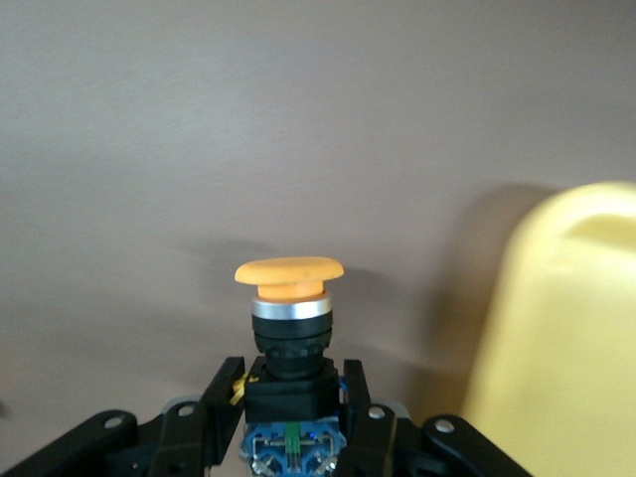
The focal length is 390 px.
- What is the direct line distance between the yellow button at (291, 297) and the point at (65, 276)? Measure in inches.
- 5.3 inches
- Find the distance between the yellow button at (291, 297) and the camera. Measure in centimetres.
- 13.2 centimetres
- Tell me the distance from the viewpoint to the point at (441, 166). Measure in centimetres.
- 18.6 centimetres
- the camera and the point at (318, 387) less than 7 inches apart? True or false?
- True
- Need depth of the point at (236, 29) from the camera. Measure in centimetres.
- 18.4 centimetres
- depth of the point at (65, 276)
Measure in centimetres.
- 19.5 centimetres
